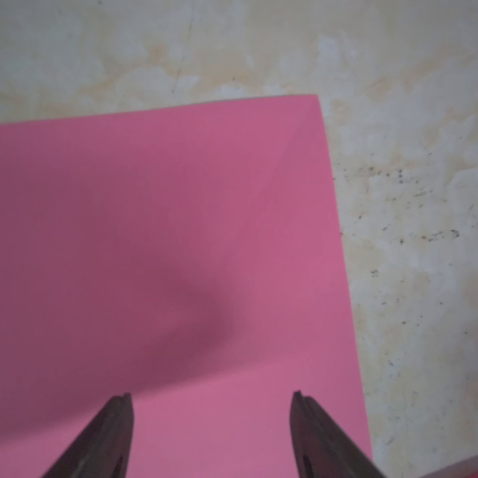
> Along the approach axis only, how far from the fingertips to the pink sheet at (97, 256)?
0.032 metres
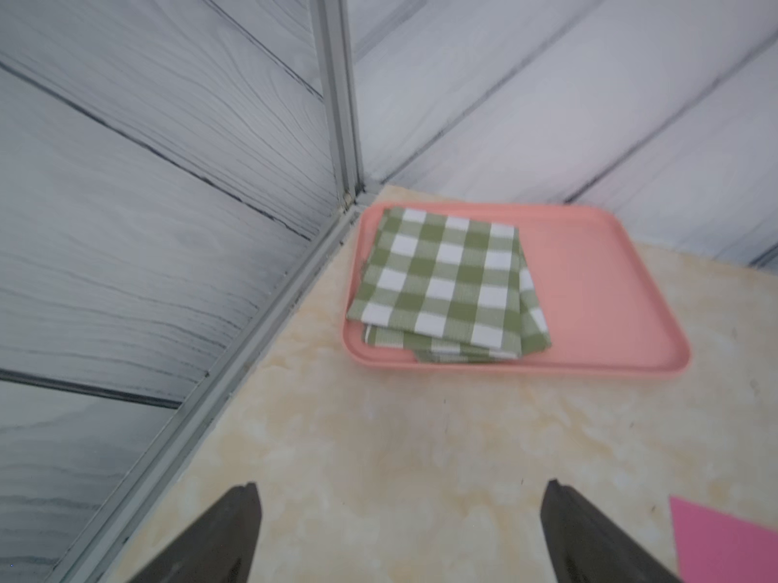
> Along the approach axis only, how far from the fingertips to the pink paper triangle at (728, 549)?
0.053 metres
